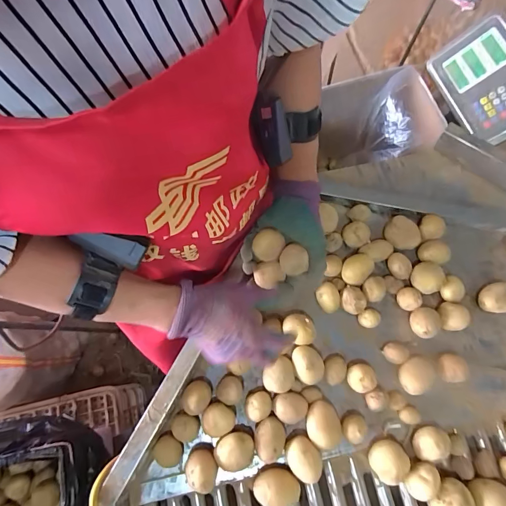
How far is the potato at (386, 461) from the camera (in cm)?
46.6
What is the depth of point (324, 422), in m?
0.46
